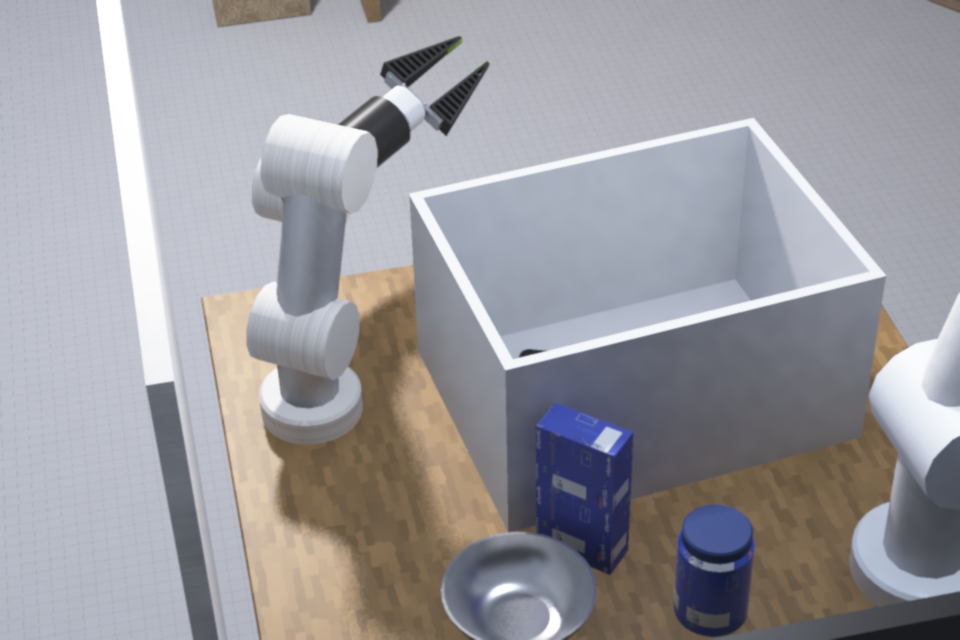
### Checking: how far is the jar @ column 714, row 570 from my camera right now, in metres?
around 1.69 m

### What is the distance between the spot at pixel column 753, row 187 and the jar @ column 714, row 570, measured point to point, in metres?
around 0.53 m

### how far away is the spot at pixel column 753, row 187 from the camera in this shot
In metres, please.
around 2.05 m

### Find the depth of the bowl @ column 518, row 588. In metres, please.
around 1.80 m

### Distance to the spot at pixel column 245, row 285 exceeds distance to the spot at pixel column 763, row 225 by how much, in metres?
around 1.55 m

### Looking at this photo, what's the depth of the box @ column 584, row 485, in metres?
around 1.75 m

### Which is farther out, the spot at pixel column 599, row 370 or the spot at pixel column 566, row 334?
the spot at pixel column 566, row 334

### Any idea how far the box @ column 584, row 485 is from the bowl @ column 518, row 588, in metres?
around 0.13 m

